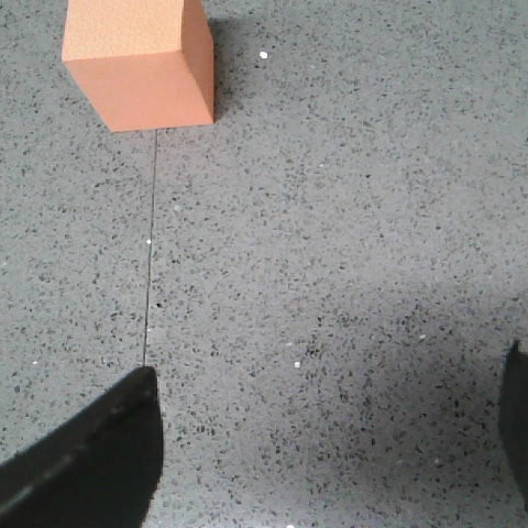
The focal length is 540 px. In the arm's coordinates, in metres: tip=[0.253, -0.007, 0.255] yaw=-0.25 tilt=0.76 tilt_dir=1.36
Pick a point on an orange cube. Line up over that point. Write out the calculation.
Orange cube: pixel (140, 55)
Where the gripper would land: (347, 445)
Gap right in the image ~ -0.093 m
Gap up in the image ~ 0.175 m
Image right, in the arm's axes = (cos(yaw), sin(yaw)) = (cos(-0.25), sin(-0.25)) = (0.969, -0.247)
Image up, in the arm's axes = (-sin(yaw), cos(yaw)) = (0.247, 0.969)
Move = gap right * image right + gap up * image up = -0.093 * (0.969, -0.247) + 0.175 * (0.247, 0.969) = (-0.047, 0.193) m
Goal = tip + move = (0.253, -0.007) + (-0.047, 0.193) = (0.206, 0.186) m
Length of the move = sqrt((-0.047)**2 + 0.193**2) = 0.199 m
Lined up before moving (within 0.02 m)? 0.199 >= 0.02, so no
